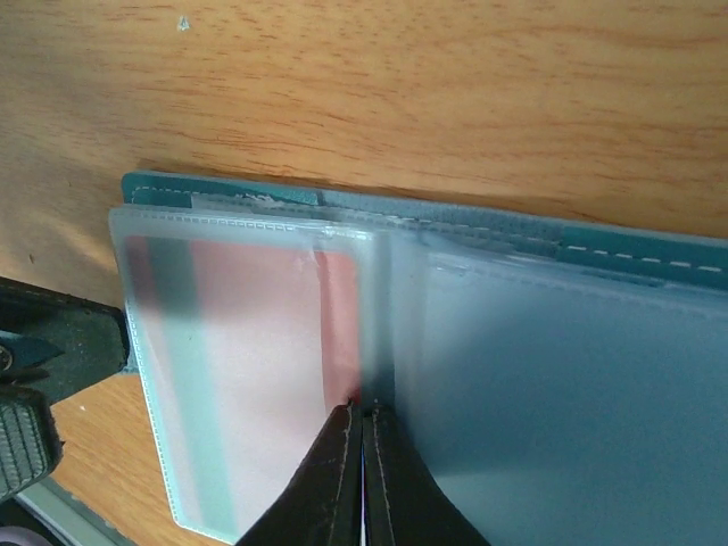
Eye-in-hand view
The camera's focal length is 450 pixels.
Q1. camera to the point at x=379, y=145 distance pls
No need to be exact.
A1. 0.08 metres.

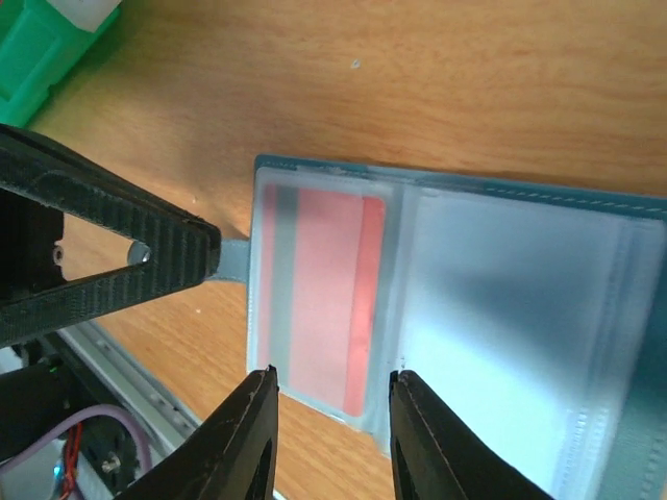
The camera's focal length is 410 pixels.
Q2. camera to the point at x=48, y=159 distance pls
No need to be exact.
A2. 0.10 metres.

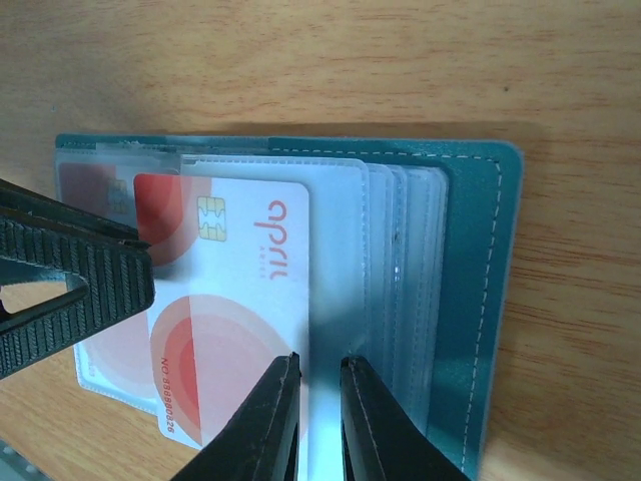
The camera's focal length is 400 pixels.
Q3. camera to the point at x=309, y=429 distance pls
No need to be exact.
A3. 0.10 metres.

